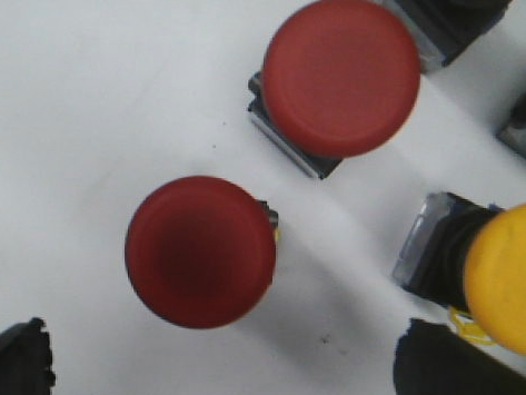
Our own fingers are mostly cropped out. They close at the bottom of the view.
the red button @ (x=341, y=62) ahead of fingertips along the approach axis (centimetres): 4.2
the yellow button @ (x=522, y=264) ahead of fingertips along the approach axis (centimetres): 2.6
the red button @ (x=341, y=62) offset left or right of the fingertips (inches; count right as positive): 1.1
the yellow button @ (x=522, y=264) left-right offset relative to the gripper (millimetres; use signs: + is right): 73
